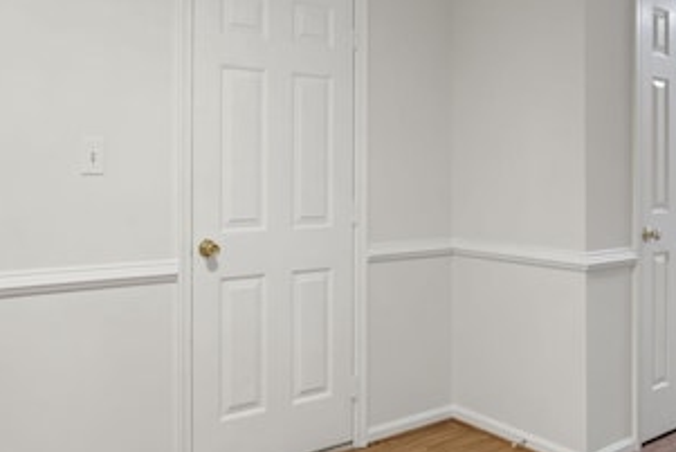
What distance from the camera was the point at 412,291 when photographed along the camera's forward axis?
329 cm

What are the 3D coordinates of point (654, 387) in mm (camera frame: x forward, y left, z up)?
(3188, -1486, -753)

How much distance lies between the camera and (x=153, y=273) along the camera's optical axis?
2.46 metres

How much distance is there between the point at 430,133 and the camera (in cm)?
331

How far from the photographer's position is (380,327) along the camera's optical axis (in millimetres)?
3174

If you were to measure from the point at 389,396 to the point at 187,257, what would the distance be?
1281 millimetres

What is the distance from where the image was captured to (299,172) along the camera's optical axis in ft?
9.34

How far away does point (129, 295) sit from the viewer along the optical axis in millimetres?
2420

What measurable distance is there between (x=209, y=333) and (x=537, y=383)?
59.3 inches

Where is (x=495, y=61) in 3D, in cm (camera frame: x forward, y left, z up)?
(317, -76, 80)

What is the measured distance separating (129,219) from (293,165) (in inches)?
29.6

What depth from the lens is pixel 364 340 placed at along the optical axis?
3.10 meters

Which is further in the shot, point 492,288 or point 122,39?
point 492,288

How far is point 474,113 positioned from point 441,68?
29 cm

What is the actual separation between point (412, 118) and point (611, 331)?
4.37 ft

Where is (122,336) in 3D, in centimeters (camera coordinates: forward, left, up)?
(242, 79, -40)

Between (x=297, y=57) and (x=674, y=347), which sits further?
(x=674, y=347)

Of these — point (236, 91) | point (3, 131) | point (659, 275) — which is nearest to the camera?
point (3, 131)

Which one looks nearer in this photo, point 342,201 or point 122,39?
point 122,39

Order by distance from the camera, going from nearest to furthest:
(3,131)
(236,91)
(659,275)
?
(3,131), (236,91), (659,275)

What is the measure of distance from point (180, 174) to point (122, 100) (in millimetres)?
350

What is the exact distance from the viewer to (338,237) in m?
2.99

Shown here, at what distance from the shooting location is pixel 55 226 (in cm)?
225
